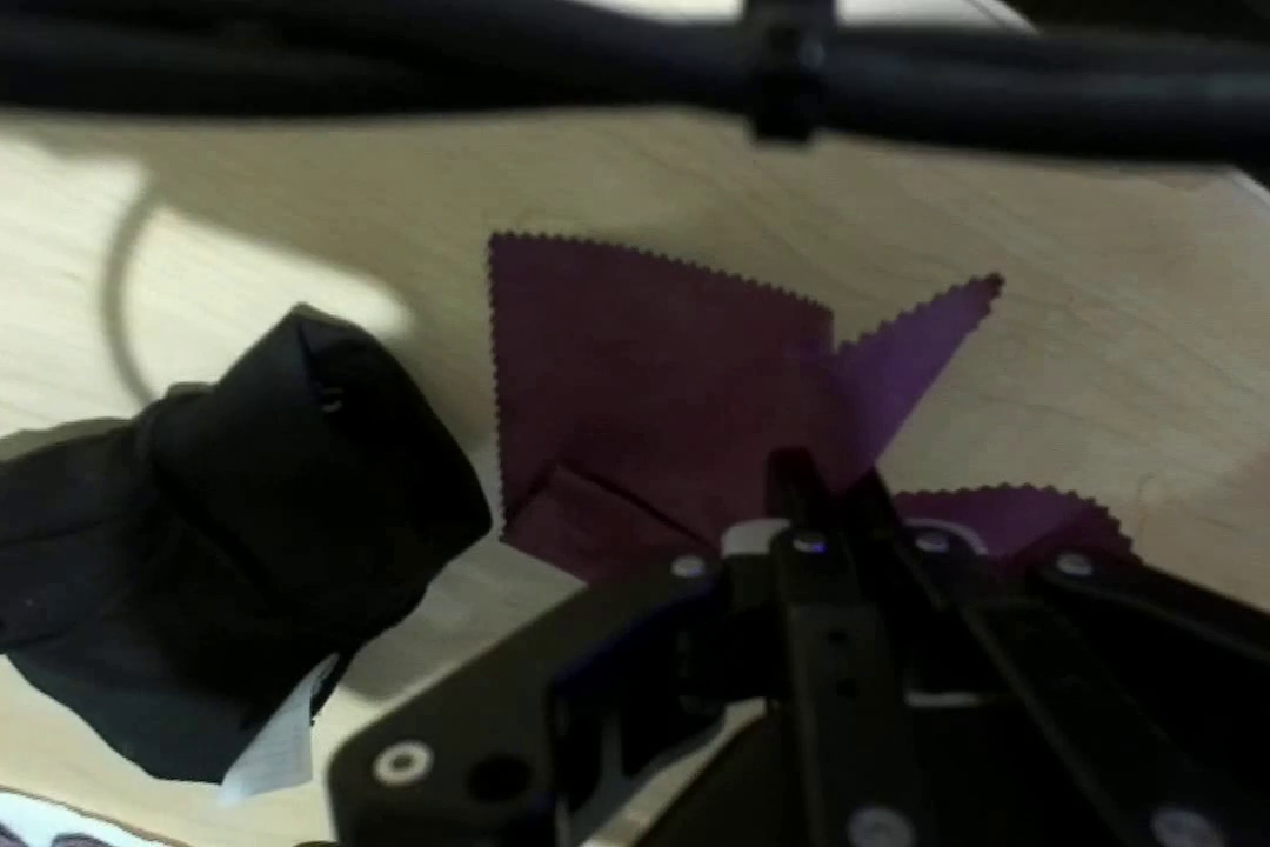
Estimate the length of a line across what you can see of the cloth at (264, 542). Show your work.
True span ≈ 11.9 cm
Edges: (12, 661), (461, 450)
Apparent span = sqrt((461 - 12)^2 + (661 - 450)^2) = 496 px
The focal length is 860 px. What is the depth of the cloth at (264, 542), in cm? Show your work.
Distance from the camera = focal length * true span / apparent span = 860 * 11.9 / 496 = 20.6 cm
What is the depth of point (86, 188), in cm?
20.2
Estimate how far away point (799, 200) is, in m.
0.203
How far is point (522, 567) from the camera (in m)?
0.264
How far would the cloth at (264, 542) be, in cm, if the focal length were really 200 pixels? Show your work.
Distance from the camera = focal length * true span / apparent span = 200 * 11.9 / 496 = 4.8 cm
